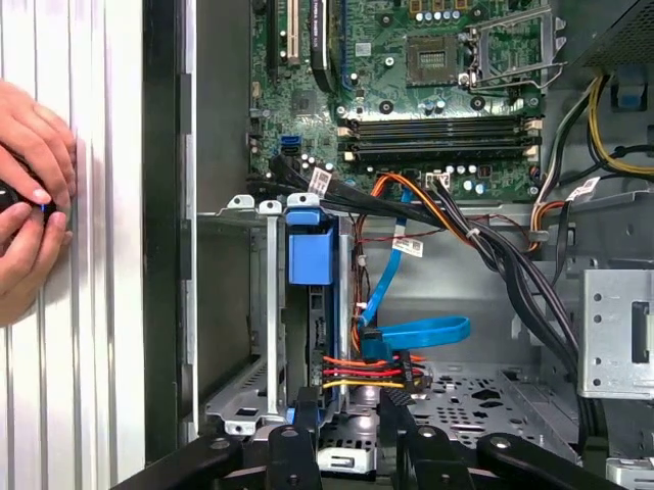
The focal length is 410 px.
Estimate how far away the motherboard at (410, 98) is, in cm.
34.4
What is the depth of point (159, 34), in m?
0.208
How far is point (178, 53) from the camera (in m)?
0.210
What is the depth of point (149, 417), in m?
0.211
